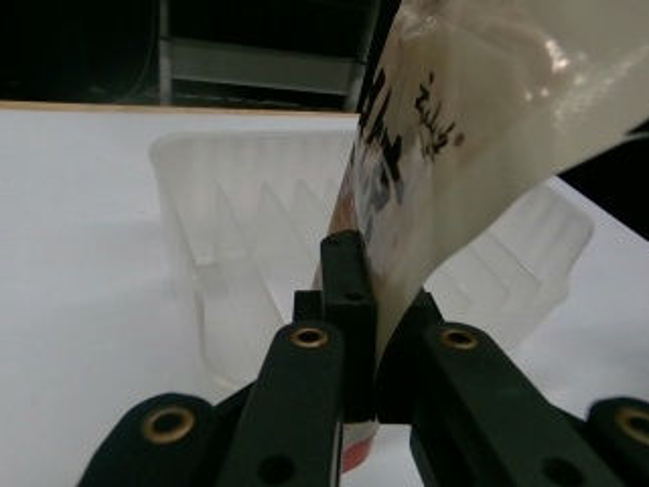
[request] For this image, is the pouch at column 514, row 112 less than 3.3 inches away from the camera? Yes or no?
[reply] yes
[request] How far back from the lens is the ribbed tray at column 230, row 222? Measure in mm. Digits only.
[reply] 251
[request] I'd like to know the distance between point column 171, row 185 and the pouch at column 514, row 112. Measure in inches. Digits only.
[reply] 8.9
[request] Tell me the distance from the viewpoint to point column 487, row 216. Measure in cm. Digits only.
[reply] 6.2
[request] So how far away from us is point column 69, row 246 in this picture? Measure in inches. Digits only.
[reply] 11.3
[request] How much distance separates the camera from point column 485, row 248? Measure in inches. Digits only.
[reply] 12.4
